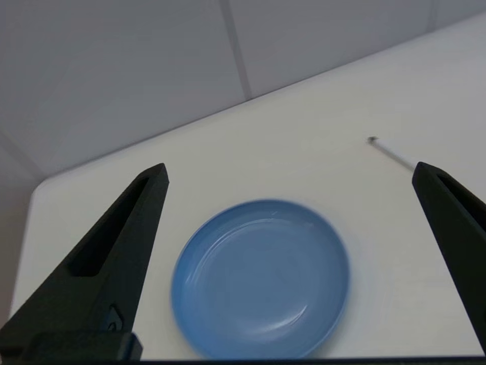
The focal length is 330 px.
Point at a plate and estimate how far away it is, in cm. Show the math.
Location: (260, 277)
Edges: (172, 279), (349, 279)
Apparent size = 349 - 172 = 177 px
Real size ~ 19.7 cm
Distance = focal length * real size / apparent size = 330 * 19.7 / 177 = 36.7 cm
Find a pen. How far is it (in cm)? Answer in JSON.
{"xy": [391, 153], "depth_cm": 47.1}
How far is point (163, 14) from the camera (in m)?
0.483
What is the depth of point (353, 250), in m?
0.384
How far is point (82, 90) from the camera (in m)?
0.511
